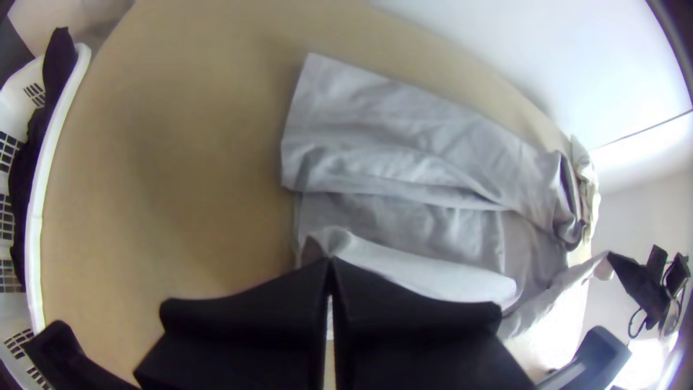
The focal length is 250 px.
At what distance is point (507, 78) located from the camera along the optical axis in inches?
19.09

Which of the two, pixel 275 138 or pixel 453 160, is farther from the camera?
pixel 453 160

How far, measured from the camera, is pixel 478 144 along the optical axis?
28.7cm

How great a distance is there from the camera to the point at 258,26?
23.6 cm

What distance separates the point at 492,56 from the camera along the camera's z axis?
1.417 feet

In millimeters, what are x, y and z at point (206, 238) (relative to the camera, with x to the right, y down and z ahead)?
(-103, 33, 190)

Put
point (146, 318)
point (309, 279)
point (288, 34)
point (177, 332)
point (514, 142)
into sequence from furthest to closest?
point (514, 142) → point (288, 34) → point (146, 318) → point (309, 279) → point (177, 332)

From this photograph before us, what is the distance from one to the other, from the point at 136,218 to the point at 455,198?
12.64 inches

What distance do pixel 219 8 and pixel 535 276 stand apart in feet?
2.03

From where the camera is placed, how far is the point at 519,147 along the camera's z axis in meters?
0.32

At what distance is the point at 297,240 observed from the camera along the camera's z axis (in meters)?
0.21

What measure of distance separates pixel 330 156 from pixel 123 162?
198 millimetres

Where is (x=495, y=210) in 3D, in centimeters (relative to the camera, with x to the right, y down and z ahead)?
(21.9, 1.4, 27.5)

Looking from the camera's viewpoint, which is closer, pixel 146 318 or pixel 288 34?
pixel 146 318

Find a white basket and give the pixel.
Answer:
[41, 171]

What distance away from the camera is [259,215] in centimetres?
20.6

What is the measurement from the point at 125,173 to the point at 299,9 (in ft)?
0.94

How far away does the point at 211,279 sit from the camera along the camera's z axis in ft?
0.61

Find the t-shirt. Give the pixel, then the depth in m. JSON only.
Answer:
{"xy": [412, 109], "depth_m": 0.263}
